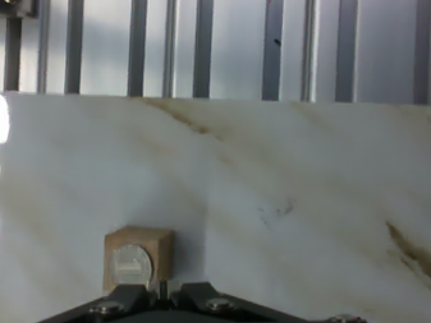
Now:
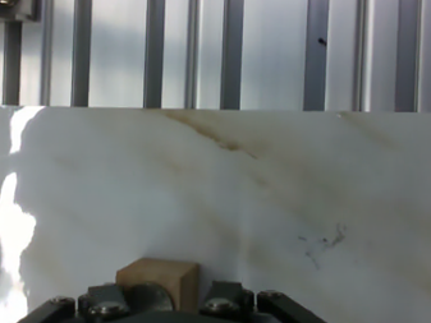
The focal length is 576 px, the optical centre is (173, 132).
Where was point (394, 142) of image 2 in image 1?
[335, 127]
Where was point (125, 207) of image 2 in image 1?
[110, 181]
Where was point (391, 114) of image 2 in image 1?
[333, 104]
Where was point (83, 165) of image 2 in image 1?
[74, 144]
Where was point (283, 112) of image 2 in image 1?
[245, 102]
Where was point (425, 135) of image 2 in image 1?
[360, 122]
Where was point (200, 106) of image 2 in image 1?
[175, 95]
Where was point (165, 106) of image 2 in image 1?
[146, 95]
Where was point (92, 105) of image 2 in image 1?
[83, 92]
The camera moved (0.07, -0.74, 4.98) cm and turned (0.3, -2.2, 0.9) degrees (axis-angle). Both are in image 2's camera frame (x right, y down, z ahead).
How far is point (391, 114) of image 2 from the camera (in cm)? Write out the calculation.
In image 1: (333, 104)
Lens distortion: small
With the camera's turn undone = (333, 104) rotated by (-0.3, 2.2, -0.9) degrees = (357, 104)
Disparity in x = 357 - 391 = -34 px
Pixels from centre = 357 - 173 = 184 px
Depth = (focal length × move right - pixels from centre × move ahead) / disparity = (576 × 0.07 - 184 × 4.98) / (-34) = (40.32 - 916.32) / (-34) = -876 / (-34) = 25.8 cm
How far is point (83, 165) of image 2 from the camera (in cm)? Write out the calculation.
In image 1: (74, 144)
Lens distortion: small
With the camera's turn undone = (74, 144) rotated by (-0.3, 2.2, -0.9) degrees = (97, 148)
Disparity in y = 148 - 165 = -17 px
Pixels from centre = 148 - 132 = 16 px
Depth = (focal length × move down - pixels from centre × move ahead) / disparity = (576 × (-0.74) - 16 × 4.98) / (-17) = (-426.24 - 79.68) / (-17) = -505.92 / (-17) = 29.8 cm
